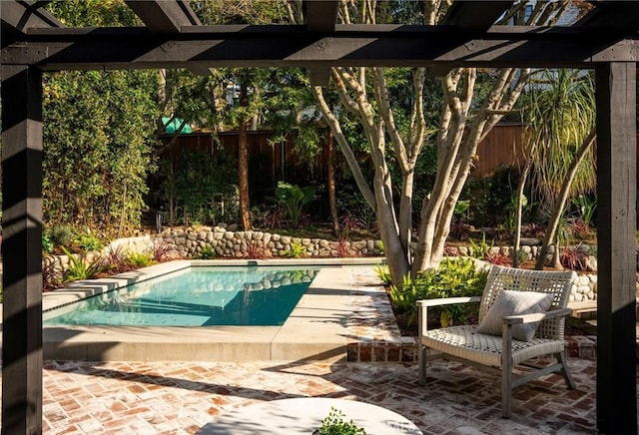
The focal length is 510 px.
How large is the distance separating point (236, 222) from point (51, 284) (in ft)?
20.2

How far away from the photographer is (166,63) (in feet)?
10.3

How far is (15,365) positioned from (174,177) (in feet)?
36.6

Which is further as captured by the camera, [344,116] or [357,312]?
[344,116]

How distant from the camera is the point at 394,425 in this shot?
254 centimetres

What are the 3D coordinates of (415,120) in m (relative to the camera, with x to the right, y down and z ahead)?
(1.43, -1.44, 7.55)

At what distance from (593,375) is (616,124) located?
2.26 metres

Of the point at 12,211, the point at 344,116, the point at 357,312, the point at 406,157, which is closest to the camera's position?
the point at 12,211

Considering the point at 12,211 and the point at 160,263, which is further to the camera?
the point at 160,263

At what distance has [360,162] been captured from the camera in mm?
14016

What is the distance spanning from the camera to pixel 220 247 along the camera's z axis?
13070mm

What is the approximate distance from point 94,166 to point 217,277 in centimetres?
340

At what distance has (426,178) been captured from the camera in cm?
1341

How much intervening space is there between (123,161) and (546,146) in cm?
862

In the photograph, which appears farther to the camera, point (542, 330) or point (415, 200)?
point (415, 200)

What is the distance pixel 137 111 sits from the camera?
11359 mm

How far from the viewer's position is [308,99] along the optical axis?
12680mm

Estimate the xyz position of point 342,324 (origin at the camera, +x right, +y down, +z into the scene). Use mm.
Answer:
(249, 1140, 5410)

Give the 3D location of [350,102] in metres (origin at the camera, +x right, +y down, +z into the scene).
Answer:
(0.41, -1.51, 6.69)

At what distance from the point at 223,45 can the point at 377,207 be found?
4287 mm

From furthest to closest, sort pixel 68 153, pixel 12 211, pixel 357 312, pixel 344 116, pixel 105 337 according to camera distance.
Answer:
pixel 344 116 → pixel 68 153 → pixel 357 312 → pixel 105 337 → pixel 12 211

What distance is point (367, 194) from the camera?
7207 millimetres

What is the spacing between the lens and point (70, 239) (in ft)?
31.9
